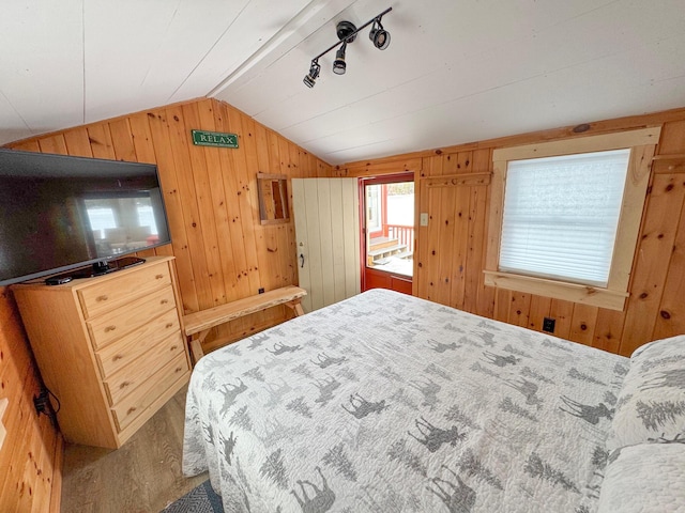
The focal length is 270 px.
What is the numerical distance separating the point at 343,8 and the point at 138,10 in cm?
87

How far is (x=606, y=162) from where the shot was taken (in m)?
1.79

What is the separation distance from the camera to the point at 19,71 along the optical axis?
1006mm

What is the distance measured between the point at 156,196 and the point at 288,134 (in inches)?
56.0

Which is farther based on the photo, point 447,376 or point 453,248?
point 453,248

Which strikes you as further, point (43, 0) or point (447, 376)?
point (447, 376)

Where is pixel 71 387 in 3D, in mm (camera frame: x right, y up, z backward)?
(-1572, -760, -1578)

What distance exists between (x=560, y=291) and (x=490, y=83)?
1.58 metres

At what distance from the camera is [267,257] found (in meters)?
3.03

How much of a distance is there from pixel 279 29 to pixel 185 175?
4.86ft

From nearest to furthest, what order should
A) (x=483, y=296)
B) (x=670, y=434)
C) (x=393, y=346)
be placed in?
1. (x=670, y=434)
2. (x=393, y=346)
3. (x=483, y=296)

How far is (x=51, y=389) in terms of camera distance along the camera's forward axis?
5.28ft

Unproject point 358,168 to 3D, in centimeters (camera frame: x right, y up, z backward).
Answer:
(19, 107, -329)

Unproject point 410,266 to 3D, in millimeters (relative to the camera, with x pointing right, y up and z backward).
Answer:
(979, -146, -3924)

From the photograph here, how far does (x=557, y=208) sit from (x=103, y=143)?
337cm

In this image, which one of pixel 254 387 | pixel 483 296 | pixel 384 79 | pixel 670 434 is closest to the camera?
pixel 670 434

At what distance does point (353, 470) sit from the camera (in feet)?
2.58

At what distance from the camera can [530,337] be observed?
146 cm

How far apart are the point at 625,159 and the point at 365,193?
92.2 inches

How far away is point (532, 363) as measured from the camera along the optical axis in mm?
1236

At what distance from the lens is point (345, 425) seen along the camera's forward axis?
37.2 inches

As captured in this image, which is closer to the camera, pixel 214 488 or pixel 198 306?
pixel 214 488

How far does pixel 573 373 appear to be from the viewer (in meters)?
1.16
